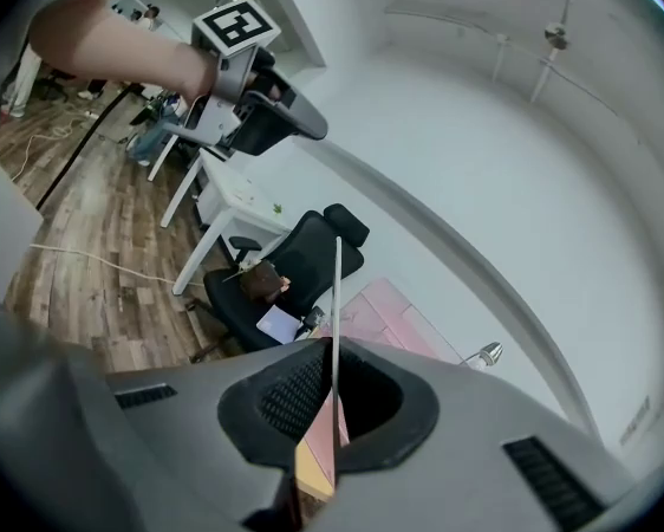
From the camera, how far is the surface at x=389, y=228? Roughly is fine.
117 centimeters
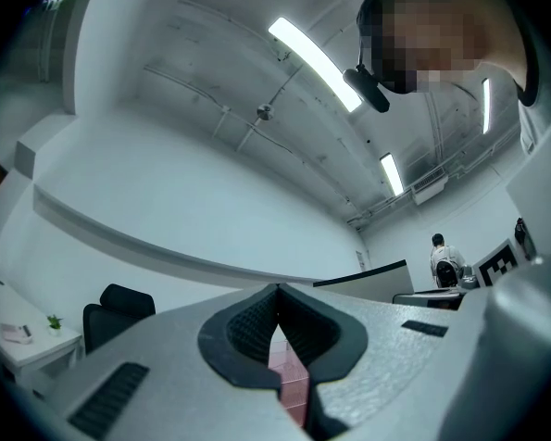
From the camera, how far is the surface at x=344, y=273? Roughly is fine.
228 centimeters
